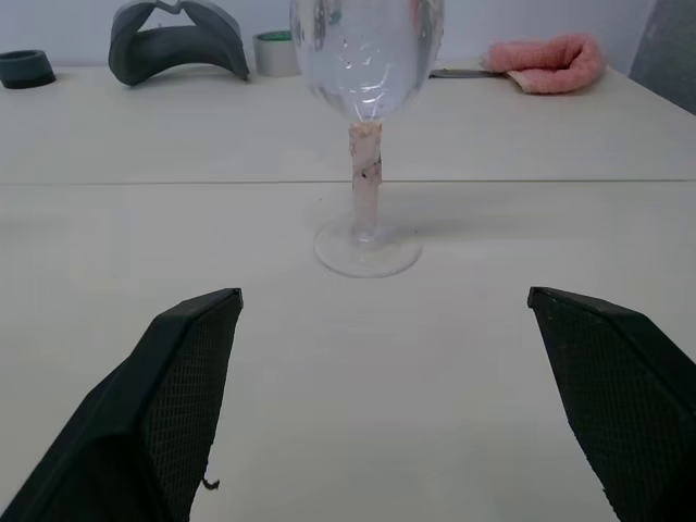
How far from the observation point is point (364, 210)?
25.8 centimetres

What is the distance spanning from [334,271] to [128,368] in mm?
190

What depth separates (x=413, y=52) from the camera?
0.204 meters

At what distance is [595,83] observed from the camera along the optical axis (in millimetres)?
539

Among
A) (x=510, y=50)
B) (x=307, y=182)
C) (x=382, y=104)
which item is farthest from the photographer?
(x=510, y=50)

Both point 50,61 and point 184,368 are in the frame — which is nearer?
point 184,368

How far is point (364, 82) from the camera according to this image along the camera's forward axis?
0.692 feet

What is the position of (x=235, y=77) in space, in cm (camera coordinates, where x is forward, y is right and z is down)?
(56.5, -14.2, -24.3)

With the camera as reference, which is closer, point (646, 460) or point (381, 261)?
point (646, 460)

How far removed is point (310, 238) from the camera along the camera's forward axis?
27.7 centimetres

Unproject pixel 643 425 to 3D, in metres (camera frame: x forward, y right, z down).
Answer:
(0.064, 0.046, 0.025)

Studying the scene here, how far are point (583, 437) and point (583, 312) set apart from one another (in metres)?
0.024

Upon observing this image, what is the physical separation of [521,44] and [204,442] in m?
0.583

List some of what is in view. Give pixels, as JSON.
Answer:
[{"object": "glass", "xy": [365, 129]}]

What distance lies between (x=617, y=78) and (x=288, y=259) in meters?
0.542

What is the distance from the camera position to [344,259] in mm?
259

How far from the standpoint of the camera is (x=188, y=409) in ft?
0.225

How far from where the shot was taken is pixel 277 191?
325 mm
